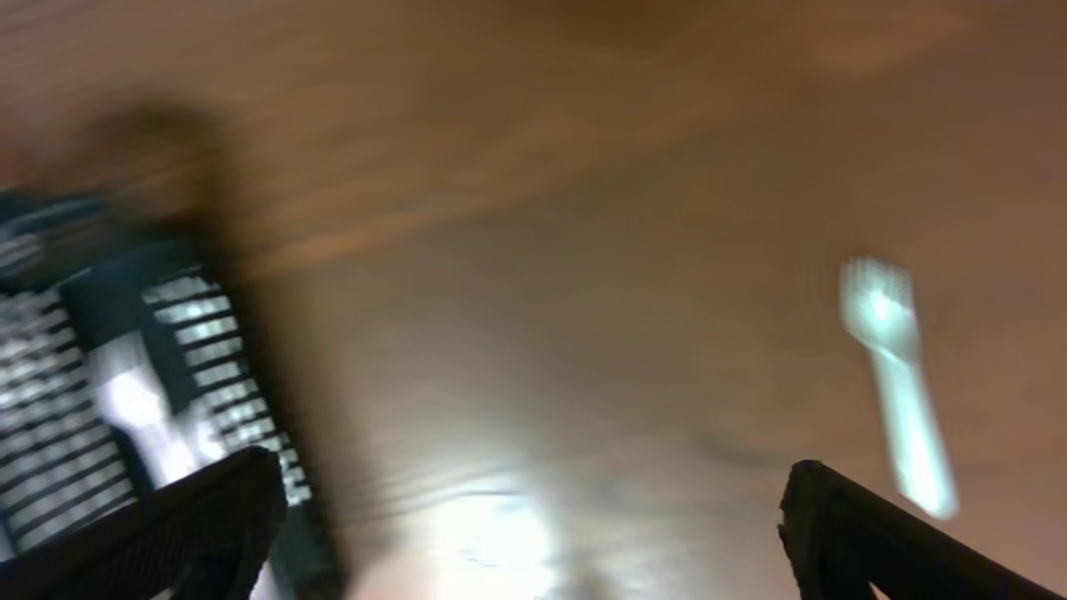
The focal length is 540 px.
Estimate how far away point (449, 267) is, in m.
0.335
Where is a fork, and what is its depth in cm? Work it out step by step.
Position in the image: (876, 282)
Opposite edges: (867, 259), (922, 509)
Span in the image = √((922 − 867)² + (509 − 259)²) = 256 px
Physical span ≈ 16.6 cm
Depth = focal length × physical span / span in the image = 540 × 16.6 / 256 = 35.0 cm
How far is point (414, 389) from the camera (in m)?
0.343
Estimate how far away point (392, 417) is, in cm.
34.5
